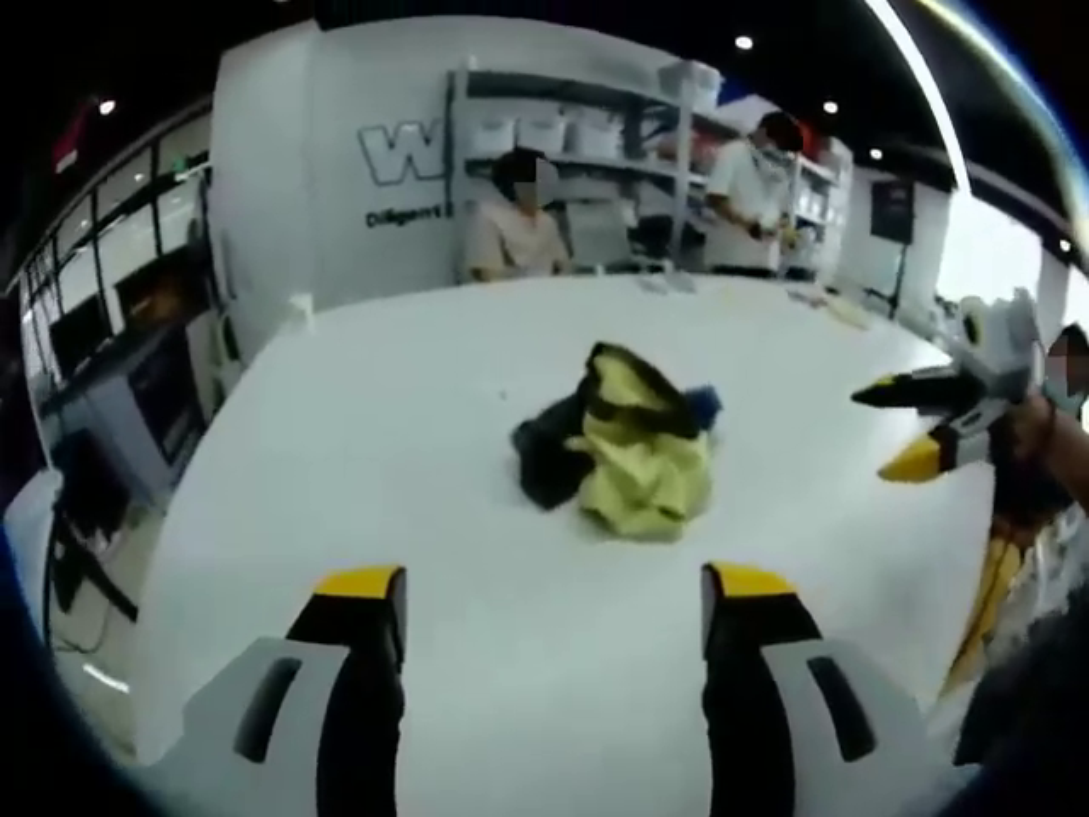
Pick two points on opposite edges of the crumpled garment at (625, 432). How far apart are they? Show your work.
Real size ≈ 14.7 cm
Endpoints: (587, 514), (656, 369)
Apparent size = √((656 - 587)² + (514 - 369)²) = 161 px
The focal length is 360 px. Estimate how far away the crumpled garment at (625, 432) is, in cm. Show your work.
Depth = focal length × real size / apparent size = 360 × 14.7 / 161 = 32.9 cm
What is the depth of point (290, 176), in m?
1.490
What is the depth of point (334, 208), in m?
1.809
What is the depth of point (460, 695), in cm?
17.6
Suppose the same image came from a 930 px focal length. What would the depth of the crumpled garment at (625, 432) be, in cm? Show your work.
Depth = focal length × real size / apparent size = 930 × 14.7 / 161 = 84.9 cm
